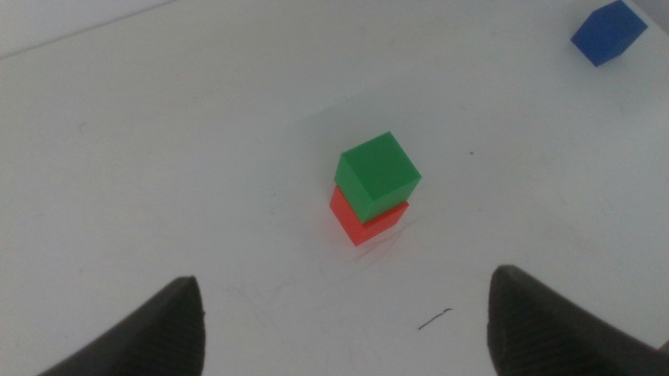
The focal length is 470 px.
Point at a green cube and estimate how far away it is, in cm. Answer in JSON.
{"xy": [377, 177], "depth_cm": 37.9}
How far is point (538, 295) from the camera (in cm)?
9.8
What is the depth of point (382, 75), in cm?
58.4
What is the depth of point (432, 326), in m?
0.44
